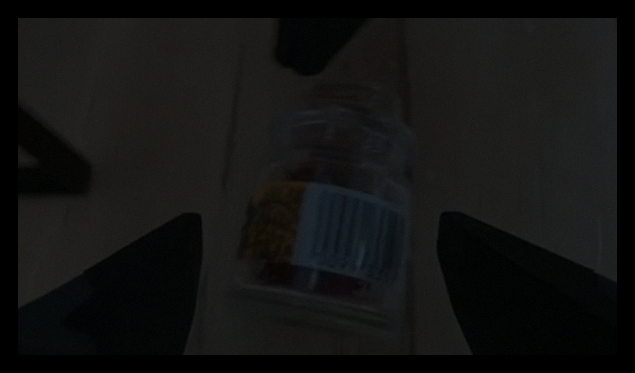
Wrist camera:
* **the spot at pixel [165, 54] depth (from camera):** 17.0 cm.
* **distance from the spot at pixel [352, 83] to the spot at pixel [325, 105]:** 4.5 cm.
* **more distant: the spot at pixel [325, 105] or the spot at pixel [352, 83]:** The spot at pixel [352, 83].
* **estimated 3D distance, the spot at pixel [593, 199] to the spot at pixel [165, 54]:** 14.4 cm.
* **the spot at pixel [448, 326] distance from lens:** 13.8 cm.
